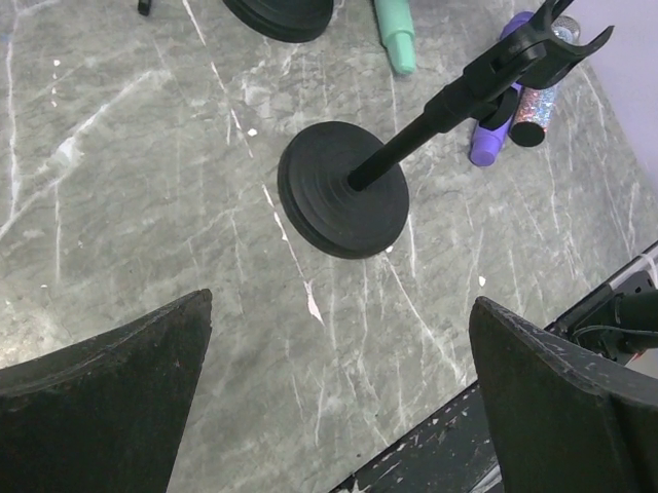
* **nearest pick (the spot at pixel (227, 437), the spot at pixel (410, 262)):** The spot at pixel (227, 437)
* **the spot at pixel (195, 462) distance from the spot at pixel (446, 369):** 204 mm
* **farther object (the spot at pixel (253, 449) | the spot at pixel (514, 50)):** The spot at pixel (253, 449)
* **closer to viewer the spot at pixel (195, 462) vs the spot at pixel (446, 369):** The spot at pixel (195, 462)
